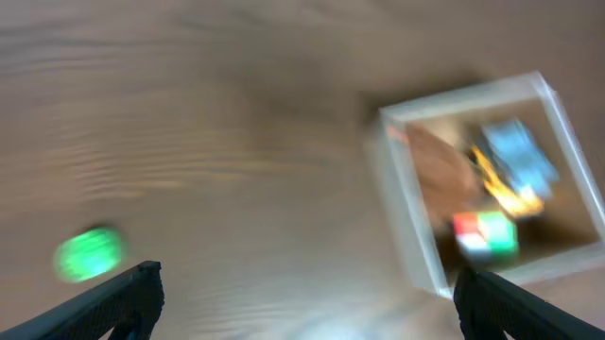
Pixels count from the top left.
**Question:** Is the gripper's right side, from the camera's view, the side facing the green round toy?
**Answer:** no

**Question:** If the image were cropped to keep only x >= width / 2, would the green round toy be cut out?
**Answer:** yes

